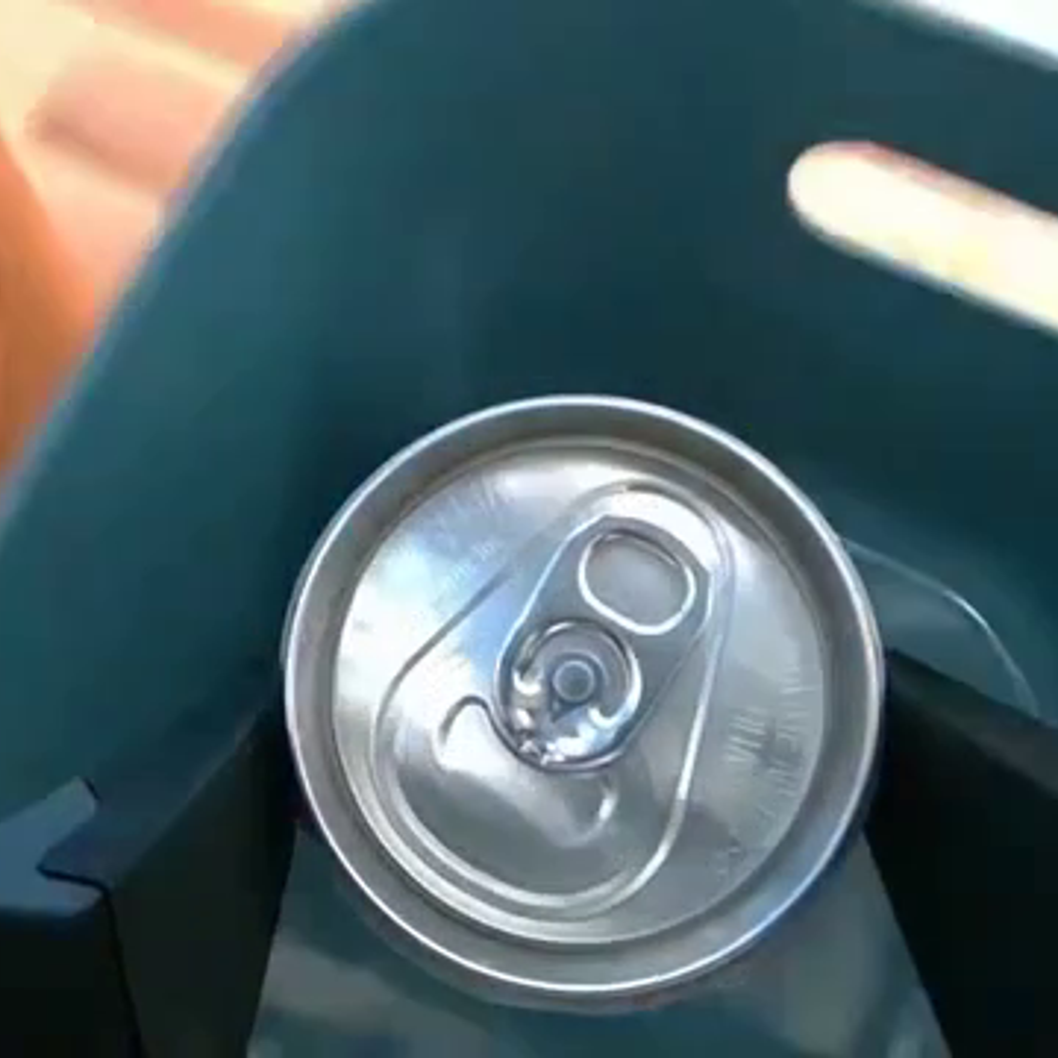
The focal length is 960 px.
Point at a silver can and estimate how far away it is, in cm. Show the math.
Position in the image: (583, 645)
Opposite edges: (440, 429), (730, 960)
Size in the image = sqrt((730 - 440)^2 + (960 - 429)^2) = 605 px
Actual size: about 5.8 cm
Distance from the camera = focal length * actual size / size in the image = 960 * 5.8 / 605 = 9.2 cm
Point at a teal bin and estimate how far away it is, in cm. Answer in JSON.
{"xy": [486, 224], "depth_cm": 15.3}
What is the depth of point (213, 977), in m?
0.07
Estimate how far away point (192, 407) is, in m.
0.12
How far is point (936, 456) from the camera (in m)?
0.19
